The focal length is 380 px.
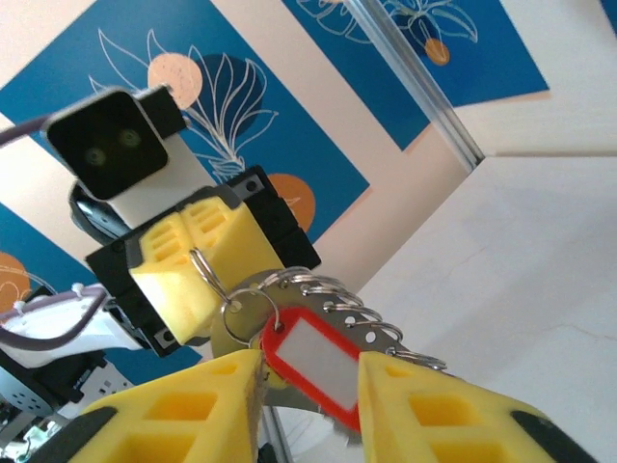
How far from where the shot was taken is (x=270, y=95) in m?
0.77

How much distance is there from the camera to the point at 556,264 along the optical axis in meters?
0.53

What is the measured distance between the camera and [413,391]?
7.0cm

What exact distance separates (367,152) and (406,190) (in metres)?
0.13

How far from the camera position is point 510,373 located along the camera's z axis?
461 millimetres

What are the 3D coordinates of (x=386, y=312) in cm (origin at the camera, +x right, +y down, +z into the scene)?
(15.0, 15.2, 71.6)

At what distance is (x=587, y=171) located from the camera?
23.96 inches

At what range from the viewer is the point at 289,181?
81.3 cm

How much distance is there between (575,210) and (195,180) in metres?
0.60

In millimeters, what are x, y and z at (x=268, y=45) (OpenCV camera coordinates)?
(-76, -371, 754)

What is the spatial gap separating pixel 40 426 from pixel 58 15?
42.57 inches

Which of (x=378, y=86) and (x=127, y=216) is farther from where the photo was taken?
(x=378, y=86)

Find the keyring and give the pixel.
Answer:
(386, 326)

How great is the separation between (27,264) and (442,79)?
90.7cm

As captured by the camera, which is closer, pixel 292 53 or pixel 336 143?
pixel 292 53

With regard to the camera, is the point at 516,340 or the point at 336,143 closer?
the point at 516,340

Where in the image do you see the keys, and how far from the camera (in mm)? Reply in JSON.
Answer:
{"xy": [323, 365], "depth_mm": 109}

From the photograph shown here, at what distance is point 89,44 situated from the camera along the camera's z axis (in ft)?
2.20

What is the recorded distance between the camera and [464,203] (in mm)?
793
